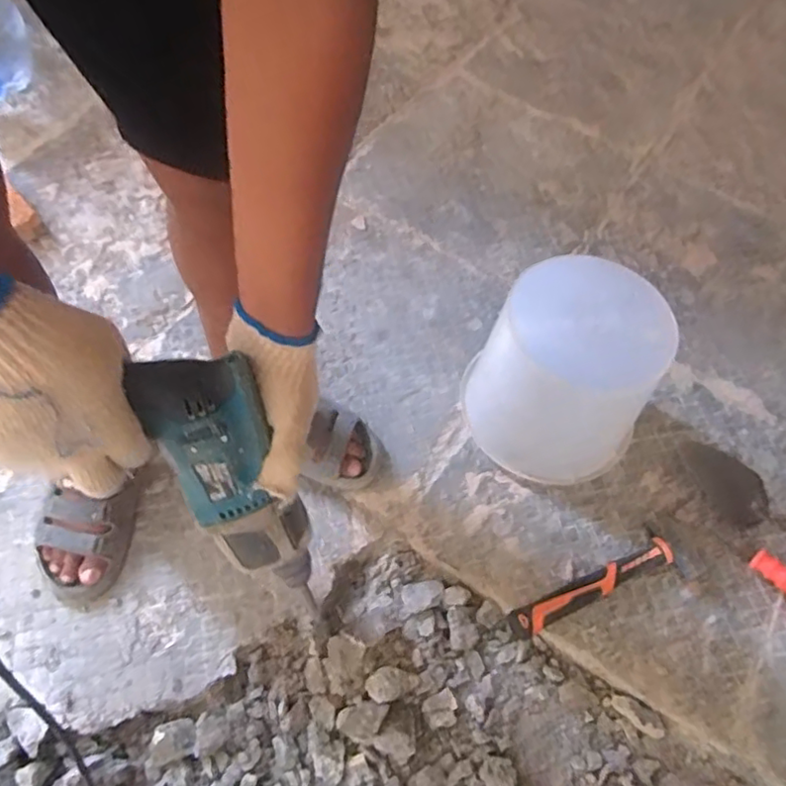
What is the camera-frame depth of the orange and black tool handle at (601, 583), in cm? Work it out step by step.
Edge pixels: (509, 625), (667, 542)
Physical size parallel to the image plane ≈ 24.0 cm
Size in the image = sqrt((667 - 509)^2 + (625 - 542)^2) = 178 px
Focal length ≈ 620 px
Depth = focal length * physical size / size in the image = 620 * 24.0 / 178 = 83.6 cm
